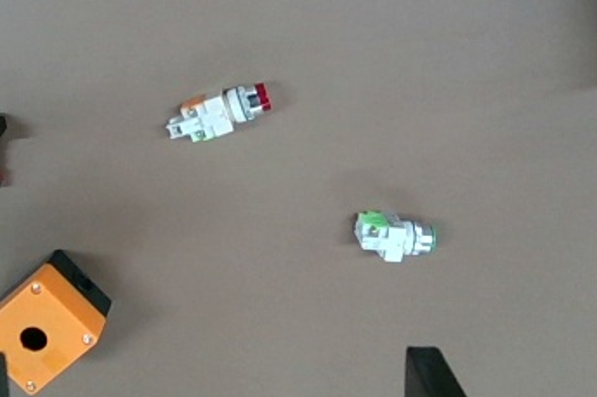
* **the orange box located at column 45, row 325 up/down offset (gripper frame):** 14.0cm down
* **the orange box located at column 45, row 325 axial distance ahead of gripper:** 35.8cm
